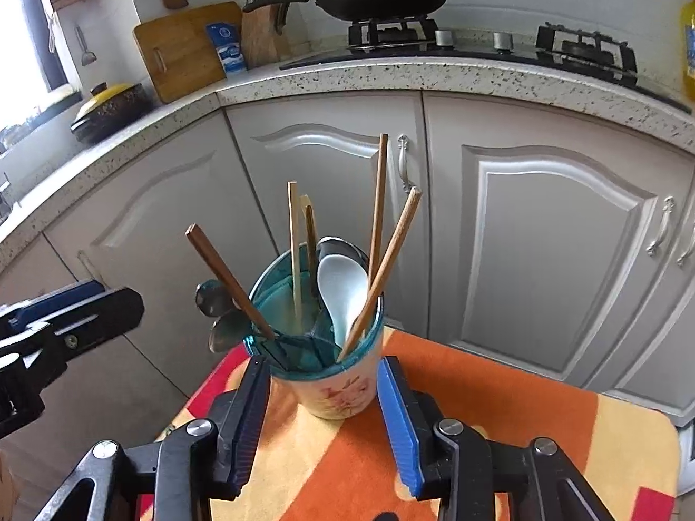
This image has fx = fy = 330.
<question>Would it be a mistake to describe the thin pale wooden stick at pixel [413, 200] as being to the right of the knife block at pixel [264, 46] in this photo?</question>
<answer>no</answer>
<question>After rotating the image 180 degrees, does the metal spoon at pixel [214, 303] appear to the left of the thin pale wooden stick at pixel [413, 200]?</question>
<answer>no</answer>
<question>If pixels are streamed from the bottom row upward, does the knife block at pixel [264, 46] arrive before the thin pale wooden stick at pixel [413, 200]?</question>
<answer>no</answer>
<question>In a depth map where nearer surfaces are rendered brighter, which of the thin pale wooden stick at pixel [413, 200] or the metal spoon at pixel [214, 303] would appear darker?</question>
<answer>the metal spoon</answer>
<question>Which side edge of the frame is the cutting board at pixel [176, 48] farthest from: right or left?</question>
<answer>right</answer>
<question>With view-space z negative in front of the camera, would the knife block at pixel [264, 46] or the metal spoon at pixel [214, 303] have a z of smaller magnitude? Answer the knife block at pixel [264, 46] or the metal spoon at pixel [214, 303].</question>
<answer>the metal spoon</answer>
